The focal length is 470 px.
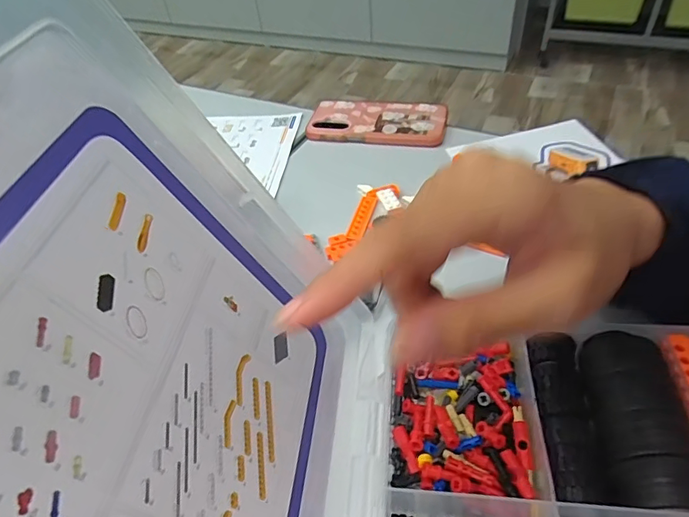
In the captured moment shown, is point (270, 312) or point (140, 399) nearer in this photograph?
point (140, 399)

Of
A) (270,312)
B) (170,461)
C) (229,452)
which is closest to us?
(170,461)

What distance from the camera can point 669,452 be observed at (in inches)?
8.63

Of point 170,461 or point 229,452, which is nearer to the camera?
point 170,461

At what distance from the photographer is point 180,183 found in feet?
0.634

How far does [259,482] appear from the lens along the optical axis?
18.3cm

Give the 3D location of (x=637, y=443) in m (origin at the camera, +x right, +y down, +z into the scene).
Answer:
(0.138, 0.087, 0.227)

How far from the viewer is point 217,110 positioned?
2.214ft

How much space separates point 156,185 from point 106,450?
95 mm

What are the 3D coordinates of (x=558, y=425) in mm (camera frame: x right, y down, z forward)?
(110, 86, 247)

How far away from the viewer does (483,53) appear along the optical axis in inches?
73.90

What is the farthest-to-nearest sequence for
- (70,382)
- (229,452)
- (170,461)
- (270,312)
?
(270,312), (229,452), (170,461), (70,382)

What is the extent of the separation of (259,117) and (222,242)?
472 millimetres

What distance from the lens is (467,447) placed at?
254mm

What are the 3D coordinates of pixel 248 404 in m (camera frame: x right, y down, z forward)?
(-0.039, 0.059, 0.190)

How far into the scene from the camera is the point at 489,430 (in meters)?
0.256

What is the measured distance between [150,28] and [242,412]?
105.90 inches

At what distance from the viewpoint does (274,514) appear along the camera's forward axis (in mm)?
183

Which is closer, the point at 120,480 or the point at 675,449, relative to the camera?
the point at 120,480

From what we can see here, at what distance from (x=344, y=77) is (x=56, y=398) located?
2088 mm

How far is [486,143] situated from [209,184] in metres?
0.424

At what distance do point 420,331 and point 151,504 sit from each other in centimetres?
9.8

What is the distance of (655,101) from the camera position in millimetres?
1538
